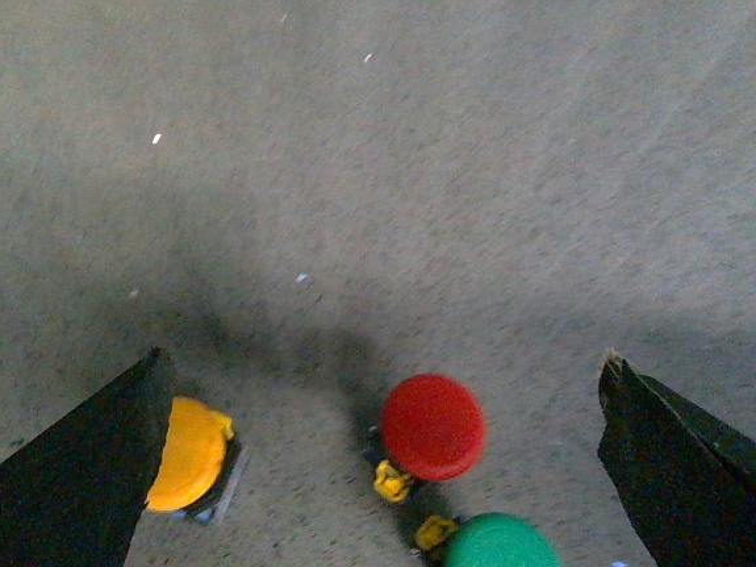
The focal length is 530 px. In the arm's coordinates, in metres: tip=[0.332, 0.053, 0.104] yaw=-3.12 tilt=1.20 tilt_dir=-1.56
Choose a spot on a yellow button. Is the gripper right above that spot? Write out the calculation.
Yellow button: pixel (192, 453)
Going straight down, the gripper lands at: (338, 541)
Offset right in the picture ≈ -0.056 m
Offset up in the picture ≈ 0.015 m
Picture right, in the arm's axes = (cos(yaw), sin(yaw)) = (cos(-3.12), sin(-3.12)) = (-1.000, -0.022)
Picture up, in the arm's axes = (-sin(yaw), cos(yaw)) = (0.022, -1.000)
Move = offset right × picture right + offset up × picture up = -0.056 × (-1.000, -0.022) + 0.015 × (0.022, -1.000) = (0.056, -0.014) m
Target = tip + move = (0.332, 0.053) + (0.056, -0.014) = (0.388, 0.039) m
Length of the move = √(0.056² + (-0.014)²) = 0.058 m
Lined up (within 0.02 m)? 0.058 ≥ 0.02, so no
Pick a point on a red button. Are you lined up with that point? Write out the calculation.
Red button: pixel (434, 426)
Going straight down, the gripper lands at: (338, 541)
Offset right in the picture ≈ 0.031 m
Offset up in the picture ≈ 0.025 m
Picture right, in the arm's axes = (cos(yaw), sin(yaw)) = (cos(-3.12), sin(-3.12)) = (-1.000, -0.022)
Picture up, in the arm's axes = (-sin(yaw), cos(yaw)) = (0.022, -1.000)
Move = offset right × picture right + offset up × picture up = 0.031 × (-1.000, -0.022) + 0.025 × (0.022, -1.000) = (-0.030, -0.026) m
Target = tip + move = (0.332, 0.053) + (-0.030, -0.026) = (0.302, 0.027) m
Length of the move = √((-0.030)² + (-0.026)²) = 0.040 m
Lined up (within 0.02 m)? 0.040 ≥ 0.02, so no
